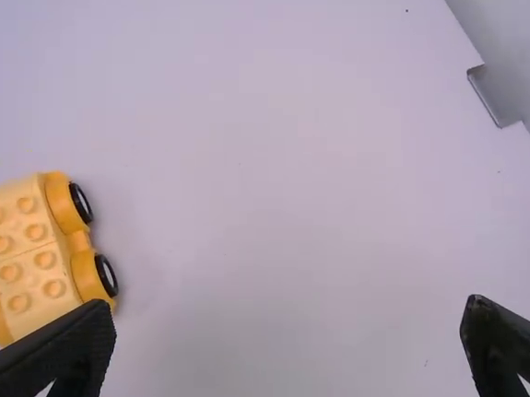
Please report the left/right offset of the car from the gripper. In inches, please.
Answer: left: 4.9
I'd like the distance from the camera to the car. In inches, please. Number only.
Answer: 7.3
